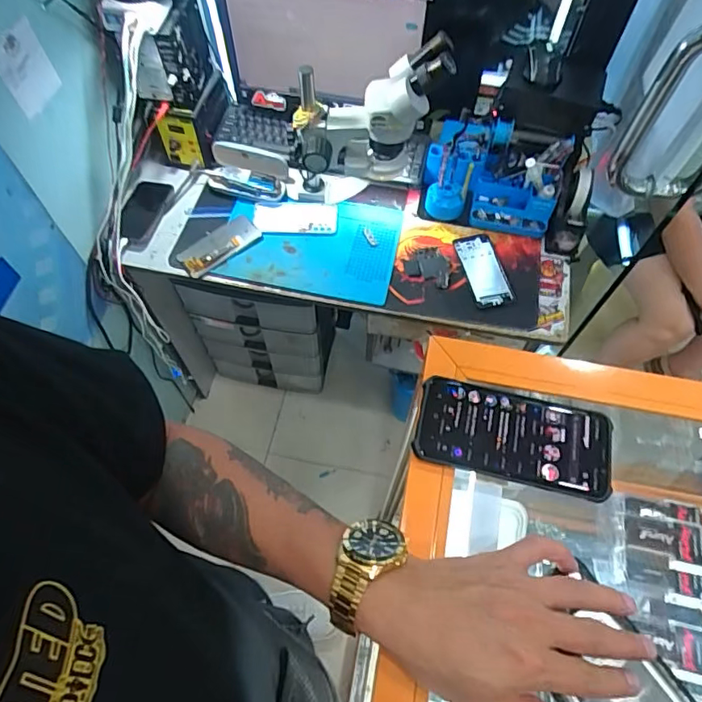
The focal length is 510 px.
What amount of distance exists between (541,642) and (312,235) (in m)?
0.816

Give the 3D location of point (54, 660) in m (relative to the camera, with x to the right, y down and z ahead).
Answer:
(-0.135, 0.141, 0.234)

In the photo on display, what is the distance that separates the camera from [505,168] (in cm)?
99.4

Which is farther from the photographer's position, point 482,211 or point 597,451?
point 482,211

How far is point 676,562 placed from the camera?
1.894 feet

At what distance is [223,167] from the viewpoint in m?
1.018

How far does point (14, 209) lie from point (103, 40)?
0.999 ft

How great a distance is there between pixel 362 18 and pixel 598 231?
0.916 m

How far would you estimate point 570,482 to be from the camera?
0.388 meters

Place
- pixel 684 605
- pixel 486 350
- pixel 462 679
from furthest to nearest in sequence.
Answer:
pixel 684 605, pixel 486 350, pixel 462 679

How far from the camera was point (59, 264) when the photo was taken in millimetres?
902

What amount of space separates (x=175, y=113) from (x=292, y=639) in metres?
0.882

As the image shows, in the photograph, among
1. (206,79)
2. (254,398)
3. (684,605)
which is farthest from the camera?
(254,398)

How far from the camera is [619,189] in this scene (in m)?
0.892

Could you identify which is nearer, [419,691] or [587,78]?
[419,691]

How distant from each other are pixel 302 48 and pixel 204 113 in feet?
0.780

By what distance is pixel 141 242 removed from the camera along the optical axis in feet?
3.179

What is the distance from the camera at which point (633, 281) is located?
1.269 meters

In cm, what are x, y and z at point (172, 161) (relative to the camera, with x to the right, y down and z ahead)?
(-36.0, -38.1, 103.3)

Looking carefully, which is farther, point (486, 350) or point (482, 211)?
point (482, 211)

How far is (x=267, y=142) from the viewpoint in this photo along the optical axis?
1.022m

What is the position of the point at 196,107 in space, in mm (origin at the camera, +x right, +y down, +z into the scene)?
(-289, -456, 961)

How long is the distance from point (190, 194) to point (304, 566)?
0.885 metres
